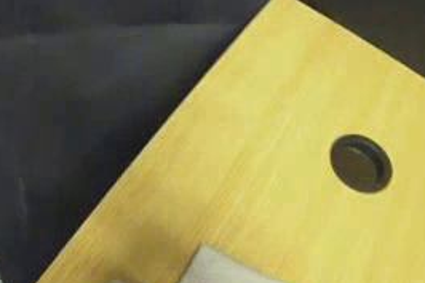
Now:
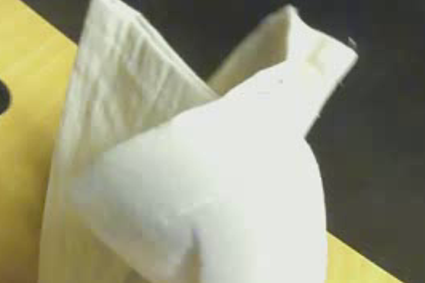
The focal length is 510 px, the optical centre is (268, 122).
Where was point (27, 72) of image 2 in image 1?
[390, 123]
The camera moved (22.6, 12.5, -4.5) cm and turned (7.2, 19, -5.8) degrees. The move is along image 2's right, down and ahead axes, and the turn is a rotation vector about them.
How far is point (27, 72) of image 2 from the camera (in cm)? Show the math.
Match in image 1: (390, 123)
Lens distortion: too large to triangulate
Depth by eye ~ 53.0 cm
